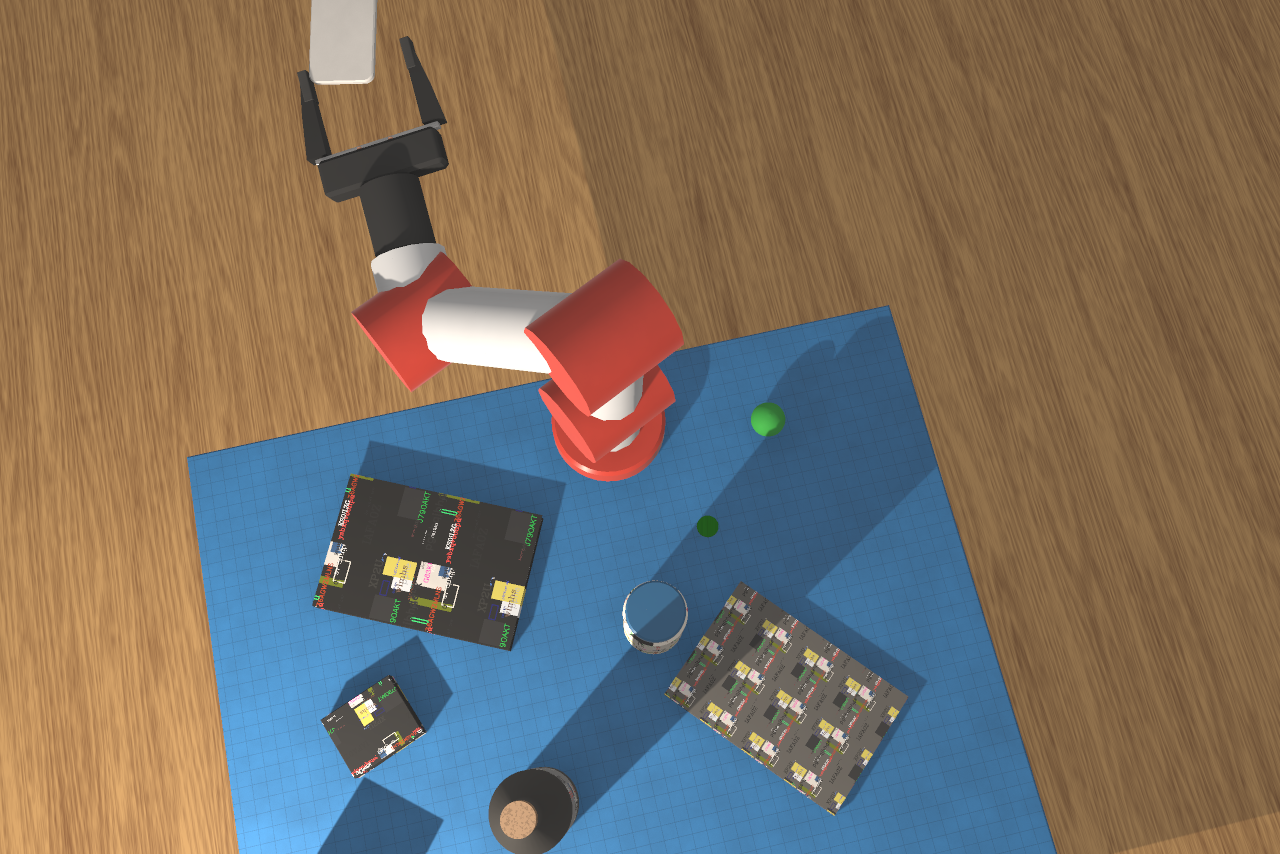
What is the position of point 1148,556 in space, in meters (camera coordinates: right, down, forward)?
(0.972, 0.248, 2.229)

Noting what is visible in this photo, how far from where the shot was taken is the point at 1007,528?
224.1 cm

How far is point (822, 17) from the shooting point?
2.538 meters

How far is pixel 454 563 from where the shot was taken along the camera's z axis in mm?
1304

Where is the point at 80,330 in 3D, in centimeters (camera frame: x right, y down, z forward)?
(-111.9, -19.3, 233.2)

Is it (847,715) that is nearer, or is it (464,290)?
(464,290)

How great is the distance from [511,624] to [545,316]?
0.405m

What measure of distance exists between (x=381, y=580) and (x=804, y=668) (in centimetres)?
47.9

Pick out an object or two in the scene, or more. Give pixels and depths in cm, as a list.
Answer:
- bottle (533, 810): 96.7 cm
- ball (768, 419): 133.1 cm

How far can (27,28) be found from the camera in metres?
2.514

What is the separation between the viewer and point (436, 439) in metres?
1.362

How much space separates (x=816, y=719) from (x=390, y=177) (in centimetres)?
72.7

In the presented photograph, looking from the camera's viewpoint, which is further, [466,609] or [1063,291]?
[1063,291]

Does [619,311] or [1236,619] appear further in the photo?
[1236,619]

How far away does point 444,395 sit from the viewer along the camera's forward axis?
7.555ft

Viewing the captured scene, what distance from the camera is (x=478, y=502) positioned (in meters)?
1.322

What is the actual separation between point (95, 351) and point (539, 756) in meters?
1.522

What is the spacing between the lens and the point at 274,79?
2486mm
